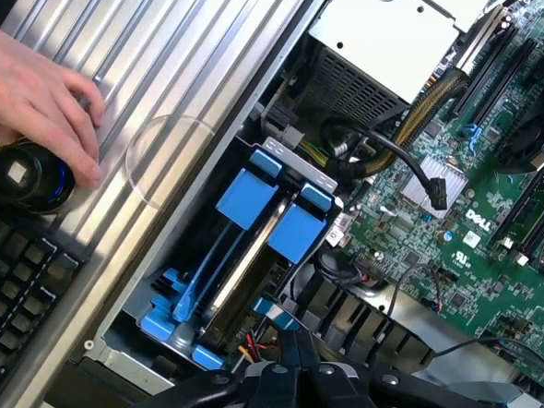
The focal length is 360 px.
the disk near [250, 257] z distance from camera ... 0.199 m
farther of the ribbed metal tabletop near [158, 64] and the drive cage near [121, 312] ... the ribbed metal tabletop
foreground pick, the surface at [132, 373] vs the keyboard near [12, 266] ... the surface at [132, 373]
